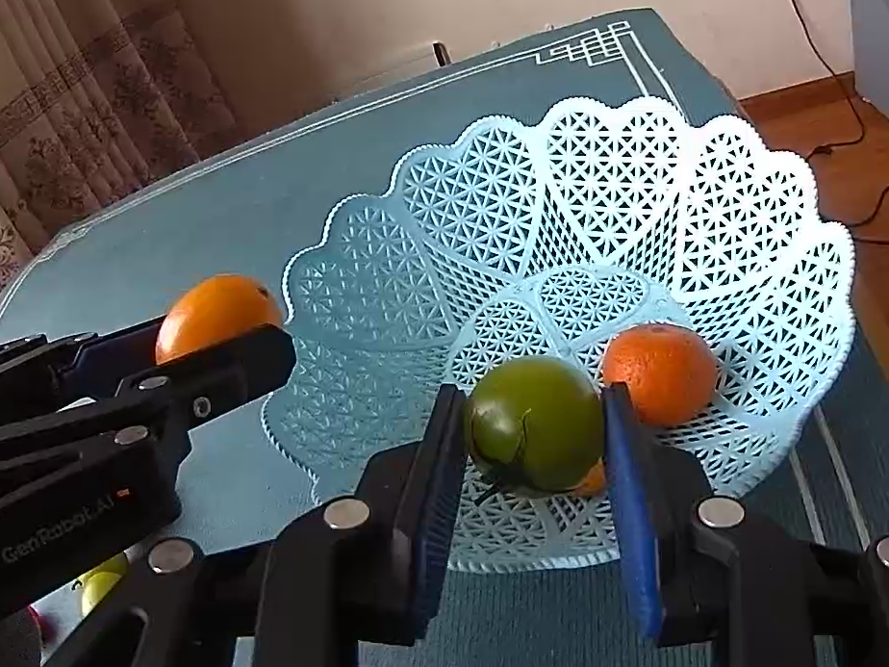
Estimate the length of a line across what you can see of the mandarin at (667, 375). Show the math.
Actual size ≈ 3.9 cm
Opposite edges: (622, 331), (705, 412)
Apparent size = √((705 − 622)² + (412 − 331)²) = 116 px
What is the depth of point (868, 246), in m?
1.135
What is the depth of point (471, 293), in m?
0.273
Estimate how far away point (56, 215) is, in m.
0.711
